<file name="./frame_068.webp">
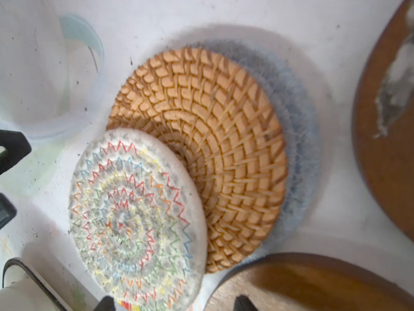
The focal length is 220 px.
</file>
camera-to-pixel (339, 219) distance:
0.10 m
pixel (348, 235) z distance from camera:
0.10 m
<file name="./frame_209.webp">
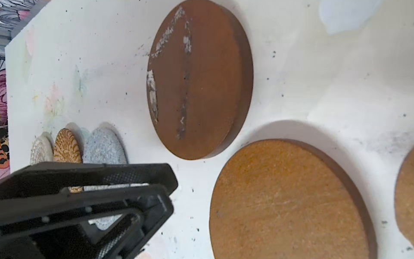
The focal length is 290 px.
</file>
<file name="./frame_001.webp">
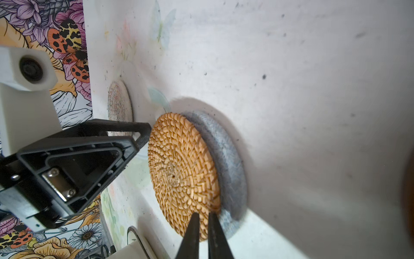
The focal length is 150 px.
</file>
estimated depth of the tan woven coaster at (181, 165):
0.12 m
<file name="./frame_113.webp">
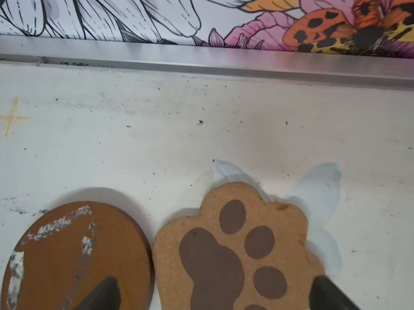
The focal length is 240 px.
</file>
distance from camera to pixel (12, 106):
0.23 m
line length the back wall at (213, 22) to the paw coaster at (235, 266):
0.20 m
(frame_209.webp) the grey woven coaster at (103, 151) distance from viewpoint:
0.34 m
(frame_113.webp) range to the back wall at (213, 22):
0.22 m
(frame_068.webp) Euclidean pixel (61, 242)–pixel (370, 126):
0.23 m
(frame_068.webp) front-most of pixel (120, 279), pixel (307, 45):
pixel (307, 45)
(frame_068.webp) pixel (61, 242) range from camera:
0.18 m
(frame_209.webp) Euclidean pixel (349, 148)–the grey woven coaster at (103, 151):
0.27 m
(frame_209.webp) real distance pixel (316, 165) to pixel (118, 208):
0.10 m
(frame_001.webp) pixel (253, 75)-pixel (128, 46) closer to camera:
pixel (253, 75)
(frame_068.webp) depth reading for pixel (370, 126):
0.09 m
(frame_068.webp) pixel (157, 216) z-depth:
0.11 m
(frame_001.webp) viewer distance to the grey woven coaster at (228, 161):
0.10 m
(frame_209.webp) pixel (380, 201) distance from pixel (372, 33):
0.08 m
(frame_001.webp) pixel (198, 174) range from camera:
0.11 m
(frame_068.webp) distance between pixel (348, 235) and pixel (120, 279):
0.12 m
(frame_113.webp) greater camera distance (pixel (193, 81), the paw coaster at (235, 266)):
pixel (193, 81)
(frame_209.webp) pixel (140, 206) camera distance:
0.14 m
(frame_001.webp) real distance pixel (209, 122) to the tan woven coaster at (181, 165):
0.04 m
